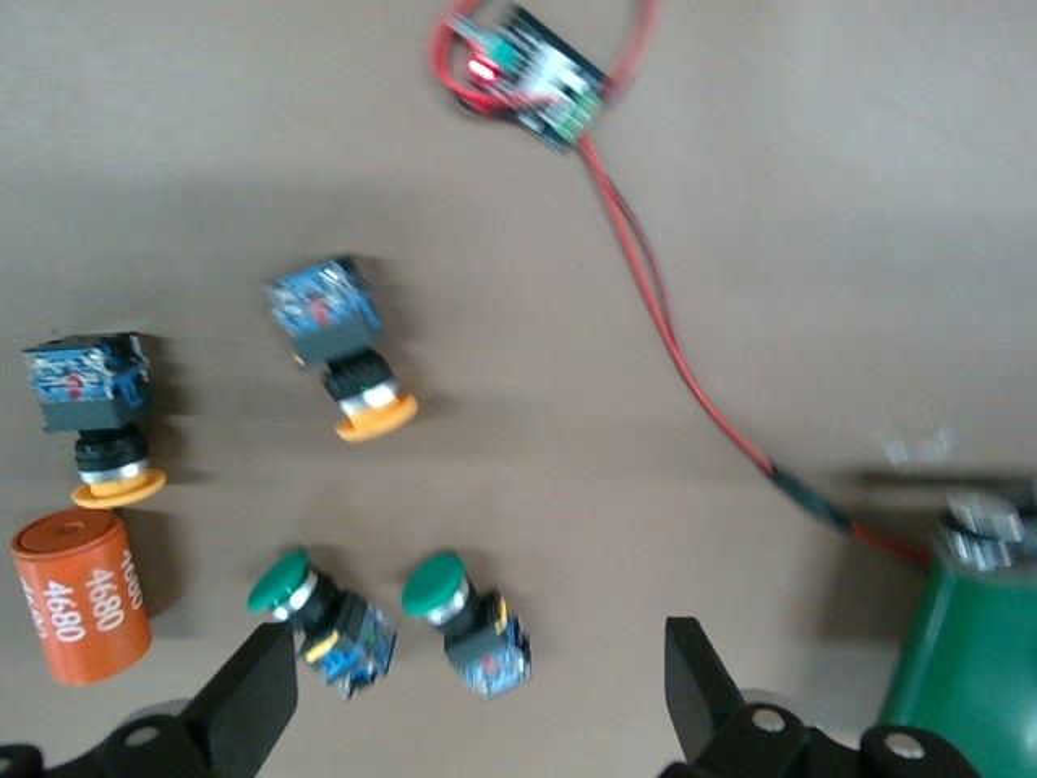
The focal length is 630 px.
> Determine whether the green-capped button at pixel (438, 579) is narrower than 9 cm. Yes or no?
yes
> How much jaw opening does the small circuit board at pixel (535, 68) require? Tell me briefly.
The small circuit board at pixel (535, 68) has a width of 3.3 cm.
> How long is the small circuit board at pixel (535, 68), as best you can tell? Tell me briefly.
Measured end to end, the small circuit board at pixel (535, 68) is approximately 4.9 cm.
